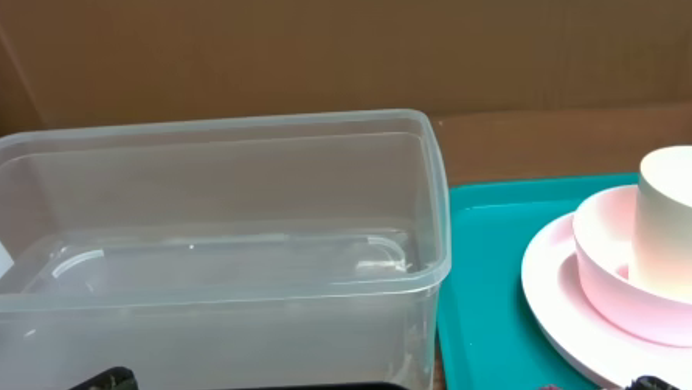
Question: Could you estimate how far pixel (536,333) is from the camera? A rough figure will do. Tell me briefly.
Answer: 30 centimetres or so.

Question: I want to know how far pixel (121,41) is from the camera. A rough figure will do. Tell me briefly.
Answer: Roughly 62 centimetres.

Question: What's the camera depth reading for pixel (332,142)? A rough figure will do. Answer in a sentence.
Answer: Its depth is about 37 centimetres.

